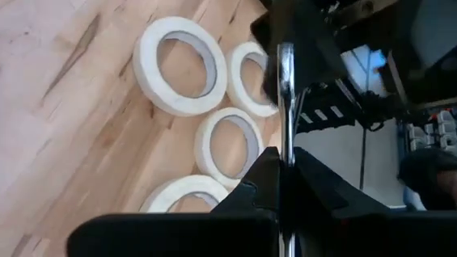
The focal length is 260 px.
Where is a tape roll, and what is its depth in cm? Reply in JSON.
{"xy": [169, 27], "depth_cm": 28.9}
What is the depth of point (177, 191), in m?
0.261
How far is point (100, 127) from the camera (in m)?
0.237
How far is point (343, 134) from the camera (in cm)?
234.6
